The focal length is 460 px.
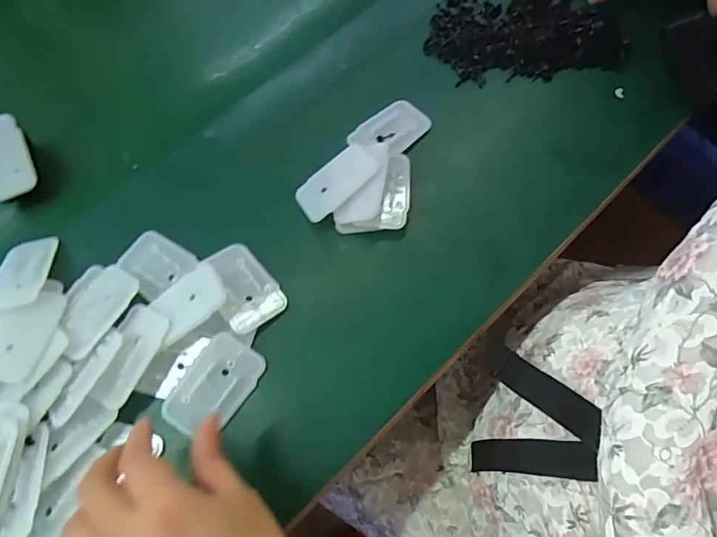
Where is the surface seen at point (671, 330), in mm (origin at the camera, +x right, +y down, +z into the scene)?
(160, 32, 231)

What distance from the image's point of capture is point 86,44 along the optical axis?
615 mm

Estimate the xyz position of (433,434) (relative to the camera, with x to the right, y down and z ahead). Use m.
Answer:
(0.072, 0.158, 0.439)

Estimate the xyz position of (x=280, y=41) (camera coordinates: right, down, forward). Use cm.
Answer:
(-10.4, -30.4, 62.4)

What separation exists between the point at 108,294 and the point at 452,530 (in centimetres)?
33.9

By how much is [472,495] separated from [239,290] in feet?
0.81

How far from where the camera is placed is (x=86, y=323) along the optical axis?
344 millimetres

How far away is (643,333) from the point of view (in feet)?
0.80

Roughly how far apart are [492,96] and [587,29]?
0.10 meters

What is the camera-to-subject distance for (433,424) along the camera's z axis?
0.45m

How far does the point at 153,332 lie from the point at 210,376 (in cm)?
5.1

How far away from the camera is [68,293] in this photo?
0.36 metres

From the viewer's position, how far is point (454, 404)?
1.434ft

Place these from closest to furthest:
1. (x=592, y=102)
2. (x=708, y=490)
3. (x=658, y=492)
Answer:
(x=708, y=490), (x=658, y=492), (x=592, y=102)

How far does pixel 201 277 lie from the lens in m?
0.35

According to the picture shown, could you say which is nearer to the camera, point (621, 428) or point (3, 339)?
point (621, 428)

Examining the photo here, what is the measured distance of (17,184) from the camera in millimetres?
387

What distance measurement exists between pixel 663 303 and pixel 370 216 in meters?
0.21

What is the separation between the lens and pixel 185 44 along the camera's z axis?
70.0 centimetres

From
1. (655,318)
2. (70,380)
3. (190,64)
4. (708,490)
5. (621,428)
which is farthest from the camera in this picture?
(190,64)

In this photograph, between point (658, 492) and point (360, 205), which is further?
point (360, 205)

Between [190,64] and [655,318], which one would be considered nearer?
[655,318]

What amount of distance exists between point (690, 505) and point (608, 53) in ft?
1.26
